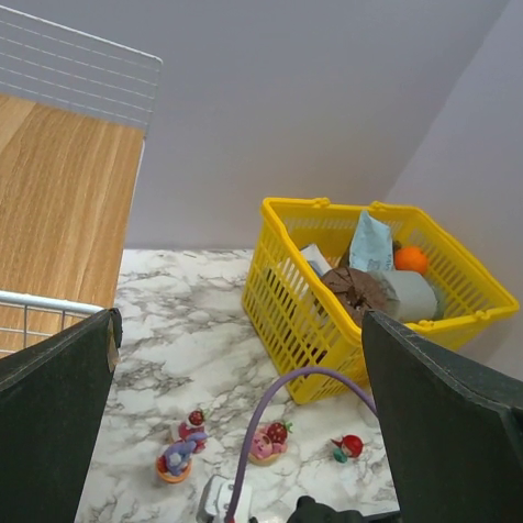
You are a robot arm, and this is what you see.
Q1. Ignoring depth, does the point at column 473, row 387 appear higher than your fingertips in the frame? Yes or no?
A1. no

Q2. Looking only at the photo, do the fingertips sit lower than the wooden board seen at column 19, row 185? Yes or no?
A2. yes

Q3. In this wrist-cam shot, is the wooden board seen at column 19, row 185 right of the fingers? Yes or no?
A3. no

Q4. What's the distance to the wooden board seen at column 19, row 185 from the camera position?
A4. 287 millimeters

